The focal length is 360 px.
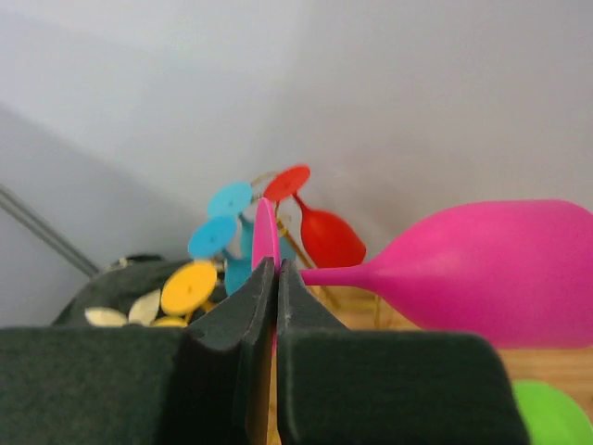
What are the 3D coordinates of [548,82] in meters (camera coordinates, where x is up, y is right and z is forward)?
(0.182, 0.336, 0.471)

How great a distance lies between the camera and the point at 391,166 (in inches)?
23.83

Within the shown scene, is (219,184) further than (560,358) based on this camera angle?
Yes

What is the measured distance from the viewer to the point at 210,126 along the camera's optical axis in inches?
24.04

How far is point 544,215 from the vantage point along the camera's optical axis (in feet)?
0.583

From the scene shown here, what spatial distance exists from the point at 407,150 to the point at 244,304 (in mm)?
539

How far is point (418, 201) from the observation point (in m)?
0.646

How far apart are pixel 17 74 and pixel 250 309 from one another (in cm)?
73.6

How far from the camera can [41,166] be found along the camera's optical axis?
74.8 centimetres

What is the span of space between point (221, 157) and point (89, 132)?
25.4cm

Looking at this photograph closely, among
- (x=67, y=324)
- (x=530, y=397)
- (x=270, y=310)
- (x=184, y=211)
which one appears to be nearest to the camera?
(x=270, y=310)

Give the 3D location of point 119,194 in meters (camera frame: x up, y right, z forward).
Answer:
(0.055, -0.371, 0.766)

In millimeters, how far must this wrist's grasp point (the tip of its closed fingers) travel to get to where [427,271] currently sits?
71

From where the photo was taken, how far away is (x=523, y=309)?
0.157 metres

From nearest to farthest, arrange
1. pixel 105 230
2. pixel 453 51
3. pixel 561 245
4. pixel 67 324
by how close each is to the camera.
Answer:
pixel 561 245 → pixel 453 51 → pixel 67 324 → pixel 105 230

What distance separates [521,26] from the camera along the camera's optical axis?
0.433 m

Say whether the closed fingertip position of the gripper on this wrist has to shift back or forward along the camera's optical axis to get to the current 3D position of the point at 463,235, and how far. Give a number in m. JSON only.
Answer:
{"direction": "forward", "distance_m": 0.023}

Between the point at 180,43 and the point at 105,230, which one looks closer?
the point at 180,43

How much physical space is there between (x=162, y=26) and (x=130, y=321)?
0.479 metres

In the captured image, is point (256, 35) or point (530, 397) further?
point (256, 35)

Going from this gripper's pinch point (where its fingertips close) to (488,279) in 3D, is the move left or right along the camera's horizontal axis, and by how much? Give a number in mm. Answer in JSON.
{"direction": "right", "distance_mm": 93}

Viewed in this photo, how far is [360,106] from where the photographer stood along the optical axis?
0.540m

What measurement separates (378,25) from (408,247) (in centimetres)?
38.9

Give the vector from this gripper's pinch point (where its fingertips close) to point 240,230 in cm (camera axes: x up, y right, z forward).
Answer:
(0.6, -6.4, 32.5)

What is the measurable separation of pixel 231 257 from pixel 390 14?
37.3cm

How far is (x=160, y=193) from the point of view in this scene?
74.5 centimetres

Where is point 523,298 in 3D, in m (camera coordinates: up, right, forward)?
(-0.034, 0.100, 0.156)
